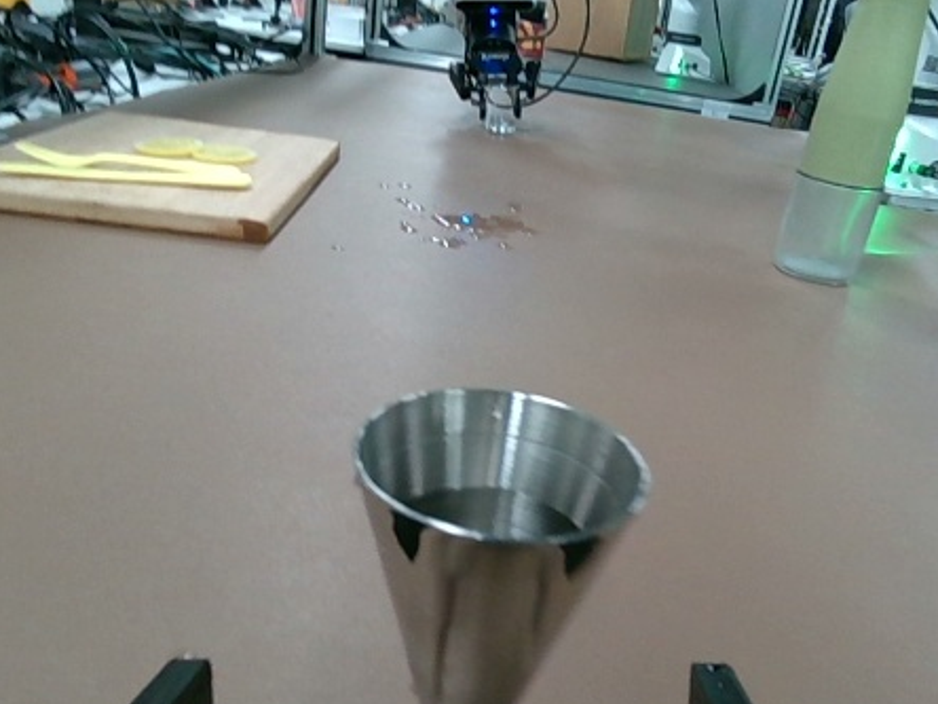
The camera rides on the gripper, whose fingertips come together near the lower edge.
<question>What 3D move, in the hand's own frame, puts the fingertips on the jigger near (x=501, y=495)? Answer in a sentence.</question>
<answer>The fingertips need to go 1.0 cm to the right, 4.0 cm up and 0.9 cm back.</answer>
